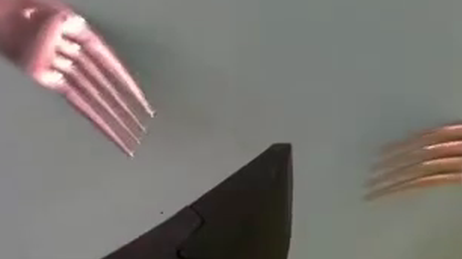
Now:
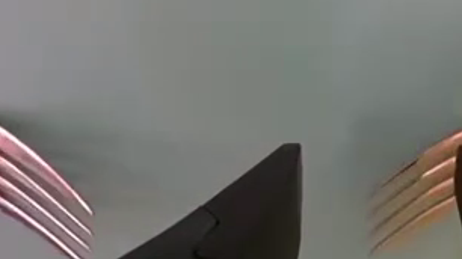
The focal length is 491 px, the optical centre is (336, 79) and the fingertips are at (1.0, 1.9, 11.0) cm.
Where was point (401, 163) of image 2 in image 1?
[396, 139]
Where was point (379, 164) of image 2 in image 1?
[378, 134]
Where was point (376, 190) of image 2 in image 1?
[378, 151]
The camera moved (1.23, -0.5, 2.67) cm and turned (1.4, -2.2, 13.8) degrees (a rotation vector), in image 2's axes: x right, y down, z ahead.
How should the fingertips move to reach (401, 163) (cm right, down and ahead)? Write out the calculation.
Match in image 1: (396, 139)
Lens distortion: small
Corrected for the turn = (396, 139) rotated by (-1.4, 2.2, -13.8) degrees = (429, 133)
Parallax in y = 133 - 163 = -30 px
Pixels from centre = 133 - 79 = 54 px
Depth = (focal length * move down - pixels from centre * move ahead) / parallax = (491 * (-0.5) - 54 * 2.67) / (-30) = (-245.5 - 144.18) / (-30) = -389.68 / (-30) = 13.0 cm
Right of the camera = (x - centre x) * depth / focal length = (401 - 336) * 13.0 / 491 = 1.7 cm
Down from the camera = (y - centre y) * depth / focal length = (163 - 79) * 13.0 / 491 = 2.2 cm
Offset = (right, down, depth) - fingertips = (1.7, 2.2, 13.0) - (1.0, 1.9, 11.0) = (0.7, 0.3, 2.0) cm
Between the fingers? no
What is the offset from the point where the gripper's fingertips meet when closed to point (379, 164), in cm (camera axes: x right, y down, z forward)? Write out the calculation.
Match in image 1: (378, 134)
Lens distortion: small
Corrected for the turn = (378, 134) rotated by (-1.4, 2.2, -13.8) degrees = (410, 132)
Parallax in y = 132 - 164 = -32 px
Pixels from centre = 132 - 79 = 53 px
Depth = (focal length * move down - pixels from centre * move ahead) / parallax = (491 * (-0.5) - 53 * 2.67) / (-32) = (-245.5 - 141.51) / (-32) = -387.01 / (-32) = 12.1 cm
Right of the camera = (x - centre x) * depth / focal length = (379 - 336) * 12.1 / 491 = 1.1 cm
Down from the camera = (y - centre y) * depth / focal length = (164 - 79) * 12.1 / 491 = 2.1 cm
Offset = (right, down, depth) - fingertips = (1.1, 2.1, 12.1) - (1.0, 1.9, 11.0) = (0.1, 0.2, 1.1) cm
Between the fingers? maybe
